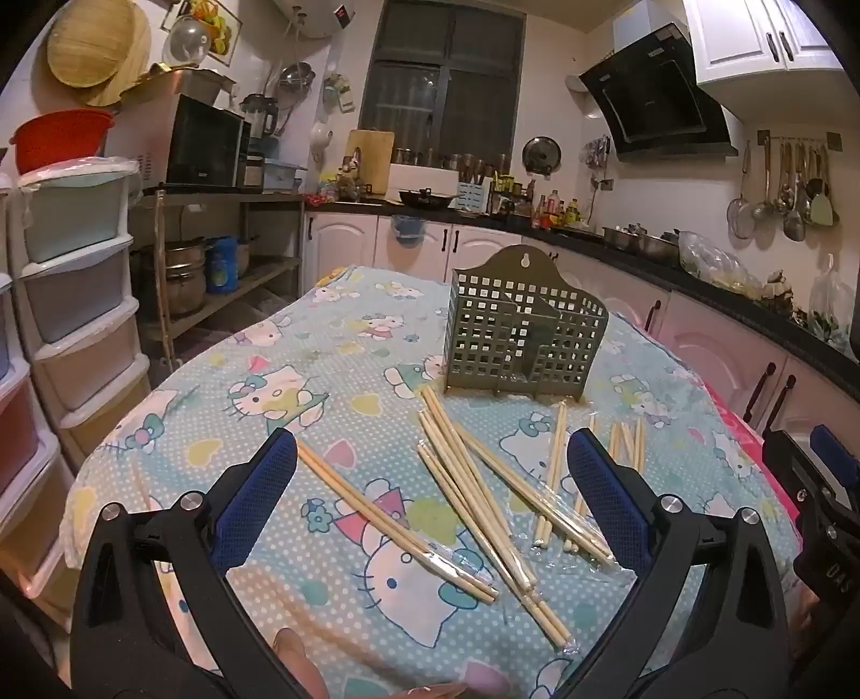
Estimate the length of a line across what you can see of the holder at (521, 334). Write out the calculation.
Real size: about 17.5 cm
Edges: (519, 394), (533, 247)
Size in pixels = sqrt((533 - 519)^2 + (394 - 247)^2) = 148 px
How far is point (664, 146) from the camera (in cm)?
107.2
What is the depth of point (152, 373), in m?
0.701
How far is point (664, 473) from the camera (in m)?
0.245
